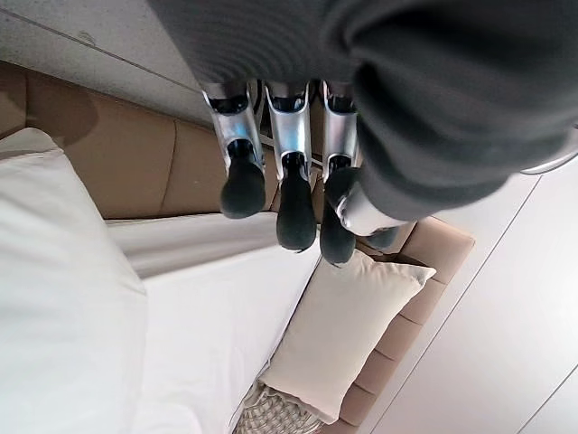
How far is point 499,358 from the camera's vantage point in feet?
3.362

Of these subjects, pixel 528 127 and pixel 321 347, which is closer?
pixel 528 127

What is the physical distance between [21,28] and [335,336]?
1.108 metres

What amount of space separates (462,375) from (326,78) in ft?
4.250

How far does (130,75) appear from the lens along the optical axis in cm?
69.3

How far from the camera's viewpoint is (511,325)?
1002 millimetres

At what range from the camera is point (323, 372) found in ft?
3.385

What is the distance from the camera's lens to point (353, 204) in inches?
3.83

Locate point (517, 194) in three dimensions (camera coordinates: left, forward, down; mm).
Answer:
(-742, 956, -131)

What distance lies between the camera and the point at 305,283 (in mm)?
928

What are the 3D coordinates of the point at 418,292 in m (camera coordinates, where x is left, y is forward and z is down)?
(-0.444, 1.030, 0.213)

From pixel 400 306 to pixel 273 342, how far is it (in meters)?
0.458

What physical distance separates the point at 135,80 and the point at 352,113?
795mm

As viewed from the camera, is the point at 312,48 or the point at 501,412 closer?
the point at 312,48

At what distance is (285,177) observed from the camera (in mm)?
148

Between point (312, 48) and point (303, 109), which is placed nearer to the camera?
point (312, 48)

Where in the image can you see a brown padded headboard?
(136, 163)

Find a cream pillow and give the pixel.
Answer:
(343, 335)

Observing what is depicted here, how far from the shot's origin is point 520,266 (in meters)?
0.975
